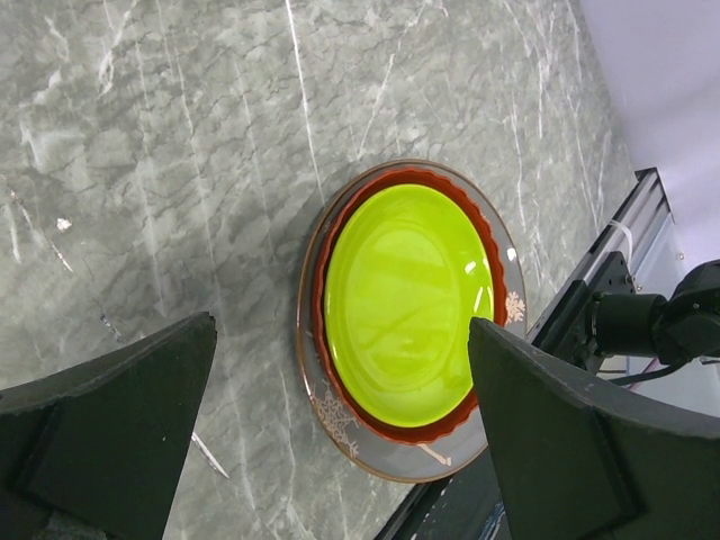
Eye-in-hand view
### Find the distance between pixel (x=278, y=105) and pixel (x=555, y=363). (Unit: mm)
~224 millimetres

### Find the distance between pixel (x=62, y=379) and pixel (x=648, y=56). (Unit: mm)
~675 millimetres

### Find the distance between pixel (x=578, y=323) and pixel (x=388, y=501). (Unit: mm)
~267 millimetres

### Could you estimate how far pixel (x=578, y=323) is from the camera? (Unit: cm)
~43.8 centimetres

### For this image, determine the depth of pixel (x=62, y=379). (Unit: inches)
~3.5 inches

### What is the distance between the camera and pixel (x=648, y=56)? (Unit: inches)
~21.0 inches

